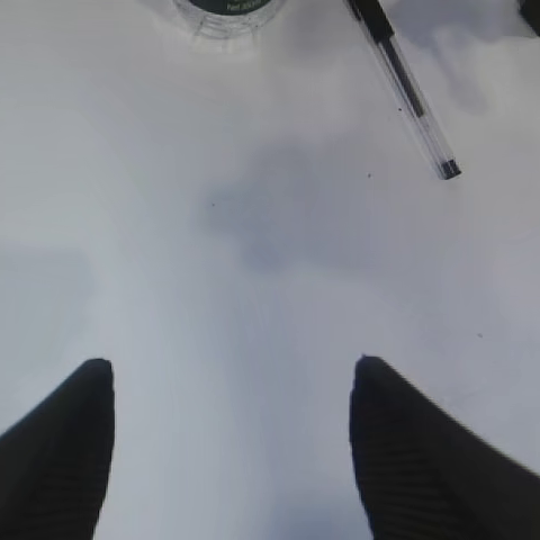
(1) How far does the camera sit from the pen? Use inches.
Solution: 11.8 inches.
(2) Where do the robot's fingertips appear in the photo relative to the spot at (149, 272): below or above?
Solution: Below.
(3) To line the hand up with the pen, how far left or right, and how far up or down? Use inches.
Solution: Right by 3.1 inches, up by 3.2 inches.
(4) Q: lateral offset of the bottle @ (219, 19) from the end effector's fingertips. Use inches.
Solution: Left by 0.2 inches.
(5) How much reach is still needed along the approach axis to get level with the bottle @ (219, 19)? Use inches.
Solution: 7.6 inches.
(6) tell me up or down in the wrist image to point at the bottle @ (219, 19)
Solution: Up.
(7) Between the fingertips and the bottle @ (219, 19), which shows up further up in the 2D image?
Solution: The bottle @ (219, 19).
